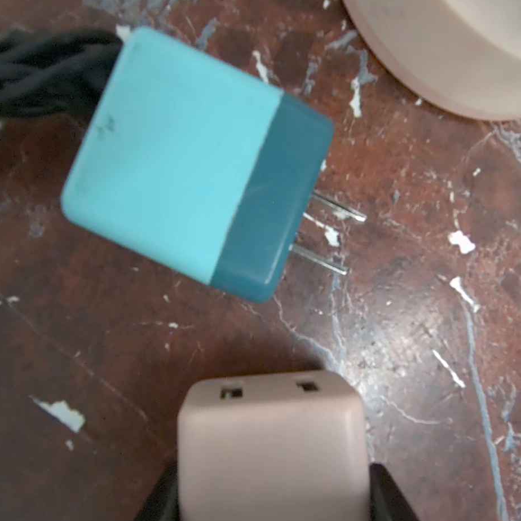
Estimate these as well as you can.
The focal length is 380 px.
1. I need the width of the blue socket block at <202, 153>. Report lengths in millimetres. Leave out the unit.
44
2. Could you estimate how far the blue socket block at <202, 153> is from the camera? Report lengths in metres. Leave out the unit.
0.075
